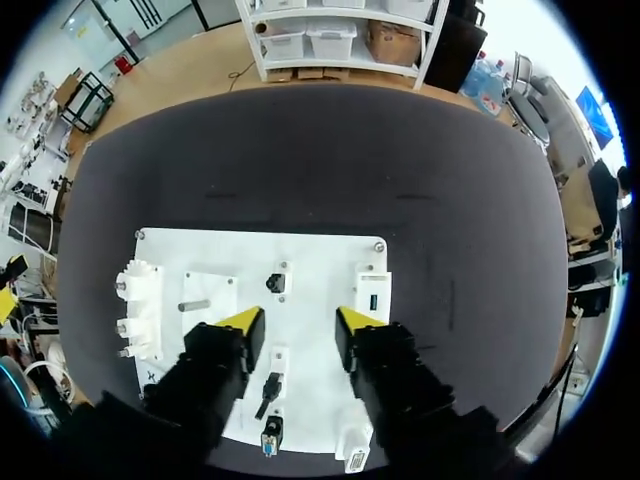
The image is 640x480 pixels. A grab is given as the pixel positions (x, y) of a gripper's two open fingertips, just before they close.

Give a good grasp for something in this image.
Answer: [[263, 275], [300, 280]]

